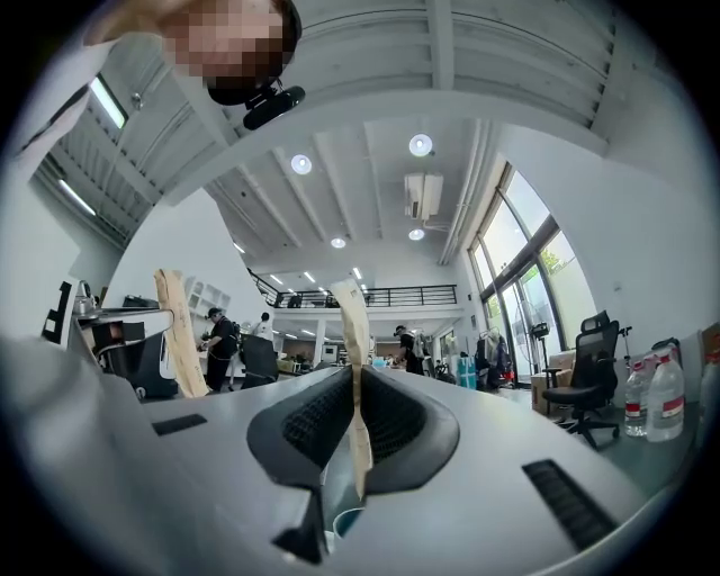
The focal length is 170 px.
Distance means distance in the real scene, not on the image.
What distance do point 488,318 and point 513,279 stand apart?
1.437 m

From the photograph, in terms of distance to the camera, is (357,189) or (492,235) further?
(357,189)

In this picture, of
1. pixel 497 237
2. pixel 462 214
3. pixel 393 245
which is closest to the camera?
pixel 497 237

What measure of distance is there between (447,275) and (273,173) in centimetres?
661.6

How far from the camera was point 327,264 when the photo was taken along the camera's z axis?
21.592ft

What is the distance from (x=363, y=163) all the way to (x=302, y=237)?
13.213ft

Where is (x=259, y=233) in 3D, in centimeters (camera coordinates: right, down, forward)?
(-420.9, -216.6, 631.0)

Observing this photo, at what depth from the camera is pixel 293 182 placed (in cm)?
454.3

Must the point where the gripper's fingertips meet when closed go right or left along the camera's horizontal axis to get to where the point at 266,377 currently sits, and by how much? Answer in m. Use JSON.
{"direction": "left", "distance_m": 0.778}

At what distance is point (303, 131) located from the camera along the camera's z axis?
0.986 m

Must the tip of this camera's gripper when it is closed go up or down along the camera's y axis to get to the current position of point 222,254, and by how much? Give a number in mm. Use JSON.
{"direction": "up", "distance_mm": 699}

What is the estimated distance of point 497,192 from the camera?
2.980 m

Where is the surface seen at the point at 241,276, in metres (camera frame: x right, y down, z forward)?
(-2.839, -0.220, 3.567)

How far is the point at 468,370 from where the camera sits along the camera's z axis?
3301mm

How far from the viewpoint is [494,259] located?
3.685 m

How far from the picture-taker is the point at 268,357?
1.510m

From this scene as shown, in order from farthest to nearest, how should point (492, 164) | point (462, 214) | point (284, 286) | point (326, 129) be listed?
point (284, 286) → point (462, 214) → point (492, 164) → point (326, 129)

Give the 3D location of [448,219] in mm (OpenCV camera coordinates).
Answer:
(2890, -2159, 5036)

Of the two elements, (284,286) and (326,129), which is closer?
(326,129)

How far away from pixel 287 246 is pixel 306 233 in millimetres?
1274

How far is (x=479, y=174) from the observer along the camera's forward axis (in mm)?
3031

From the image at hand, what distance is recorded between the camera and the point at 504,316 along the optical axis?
127.03 inches

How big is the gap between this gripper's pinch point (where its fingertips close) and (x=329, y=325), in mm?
6454

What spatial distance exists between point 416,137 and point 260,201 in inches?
200.31

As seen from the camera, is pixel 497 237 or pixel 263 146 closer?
pixel 263 146

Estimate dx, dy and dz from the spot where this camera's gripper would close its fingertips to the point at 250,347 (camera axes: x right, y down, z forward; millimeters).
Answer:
(-994, 508, 1232)

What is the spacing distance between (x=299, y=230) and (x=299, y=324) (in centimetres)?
377.7
